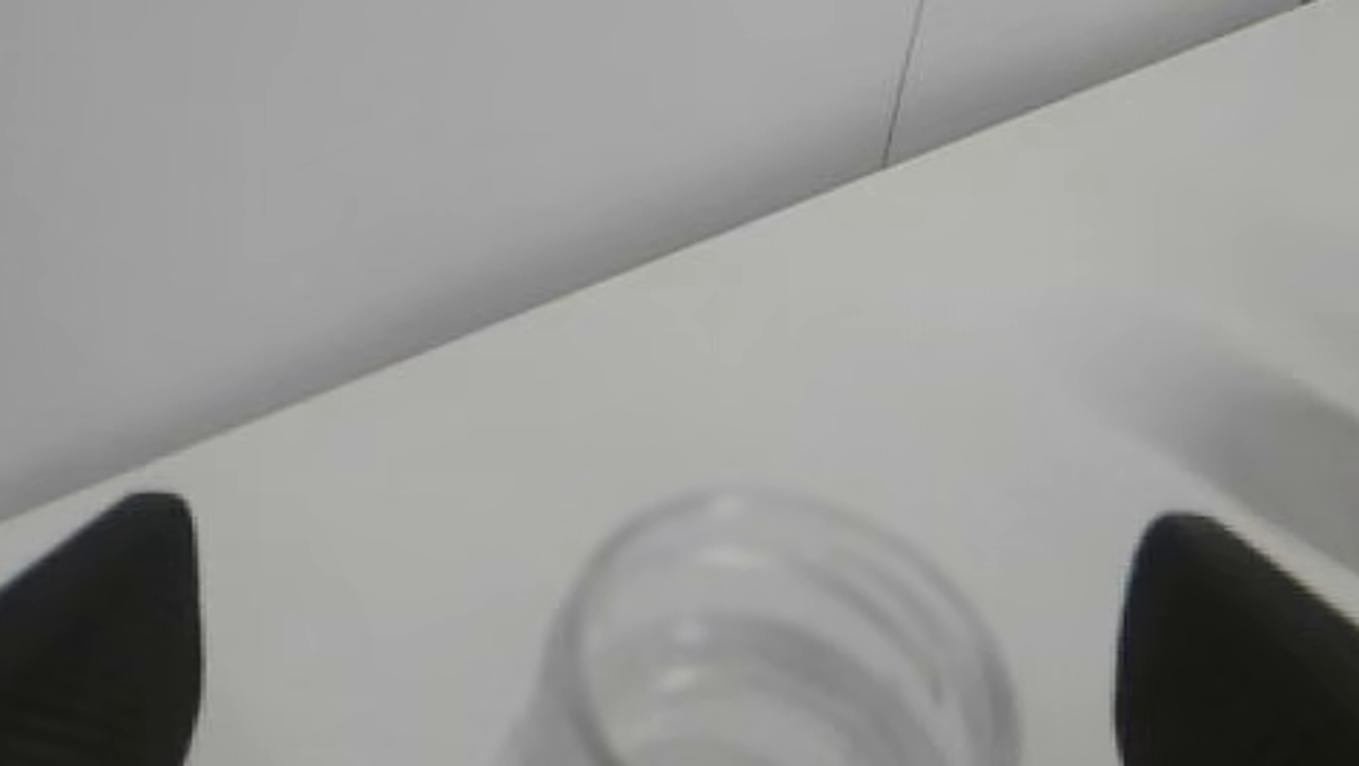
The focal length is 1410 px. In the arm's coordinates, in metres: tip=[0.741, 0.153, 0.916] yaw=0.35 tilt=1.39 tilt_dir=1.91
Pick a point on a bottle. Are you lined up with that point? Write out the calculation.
Bottle: at (769, 735)
Going straight down, the gripper lands: below the picture
Gap right in the picture ≈ 0.035 m
Gap up in the picture ≈ 0.103 m
Picture right, in the arm's axes = (cos(yaw), sin(yaw)) = (cos(0.35), sin(0.35)) = (0.939, 0.343)
Picture up, in the arm's axes = (-sin(yaw), cos(yaw)) = (-0.343, 0.939)
Move = gap right × picture right + gap up × picture up = 0.035 × (0.939, 0.343) + 0.103 × (-0.343, 0.939) = (-0.002, 0.109) m
Target = tip + move = (0.741, 0.153) + (-0.002, 0.109) = (0.739, 0.262) m
Distance to move = √((-0.002)² + 0.109²) = 0.109 m
Lined up (within 0.02 m)? 0.109 ≥ 0.02, so no
